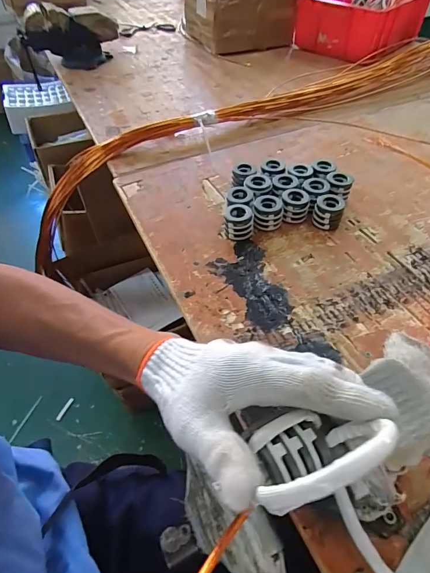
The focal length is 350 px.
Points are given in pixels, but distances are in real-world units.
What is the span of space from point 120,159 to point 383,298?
60.7 cm

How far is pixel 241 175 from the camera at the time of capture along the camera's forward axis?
65.6 cm

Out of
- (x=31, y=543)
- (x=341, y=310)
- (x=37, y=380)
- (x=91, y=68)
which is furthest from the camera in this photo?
(x=37, y=380)

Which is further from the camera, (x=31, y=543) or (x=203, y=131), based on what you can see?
(x=203, y=131)

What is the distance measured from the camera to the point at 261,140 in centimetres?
83.4

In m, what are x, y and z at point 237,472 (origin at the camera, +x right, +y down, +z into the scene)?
(0.013, 0.100, 0.189)

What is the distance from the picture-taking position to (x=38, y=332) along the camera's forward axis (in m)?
0.322

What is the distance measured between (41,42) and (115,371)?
4.312 ft

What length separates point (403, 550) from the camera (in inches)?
12.46

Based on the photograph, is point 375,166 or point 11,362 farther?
point 11,362

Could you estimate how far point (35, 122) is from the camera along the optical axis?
58.98 inches

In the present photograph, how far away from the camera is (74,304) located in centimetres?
32.9

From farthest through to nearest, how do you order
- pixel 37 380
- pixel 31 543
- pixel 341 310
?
pixel 37 380
pixel 341 310
pixel 31 543

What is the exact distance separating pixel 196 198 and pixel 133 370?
45.6 centimetres

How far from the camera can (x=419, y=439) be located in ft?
0.883

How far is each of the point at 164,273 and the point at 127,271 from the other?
0.696 meters

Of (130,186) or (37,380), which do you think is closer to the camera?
(130,186)

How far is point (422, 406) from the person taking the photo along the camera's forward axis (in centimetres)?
28.5

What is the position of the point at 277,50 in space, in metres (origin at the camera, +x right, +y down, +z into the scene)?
(0.235, -0.878, 1.304)

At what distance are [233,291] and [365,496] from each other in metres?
0.327

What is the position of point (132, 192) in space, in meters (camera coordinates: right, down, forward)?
(-0.164, -0.188, 0.711)

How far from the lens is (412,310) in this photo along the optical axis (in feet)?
1.618

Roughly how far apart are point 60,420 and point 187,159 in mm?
982
